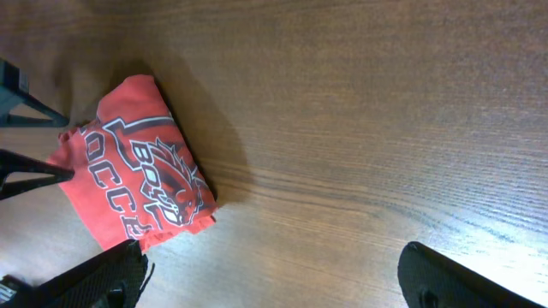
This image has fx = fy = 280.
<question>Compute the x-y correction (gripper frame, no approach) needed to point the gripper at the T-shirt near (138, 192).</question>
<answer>Left 5.5 inches, then down 3.4 inches</answer>
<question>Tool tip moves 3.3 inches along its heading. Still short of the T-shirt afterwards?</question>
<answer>Yes</answer>
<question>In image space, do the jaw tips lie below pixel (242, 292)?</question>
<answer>No</answer>
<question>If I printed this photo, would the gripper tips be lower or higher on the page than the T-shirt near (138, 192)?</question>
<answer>Lower</answer>
